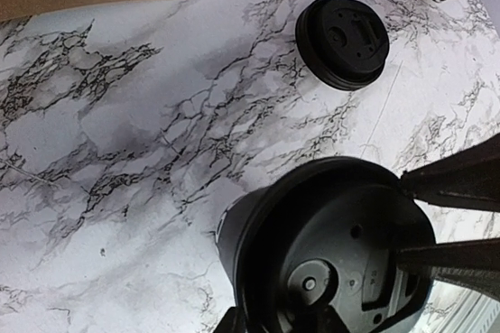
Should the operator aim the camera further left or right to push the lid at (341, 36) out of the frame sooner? left
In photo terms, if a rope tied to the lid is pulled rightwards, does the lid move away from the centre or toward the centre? away from the centre
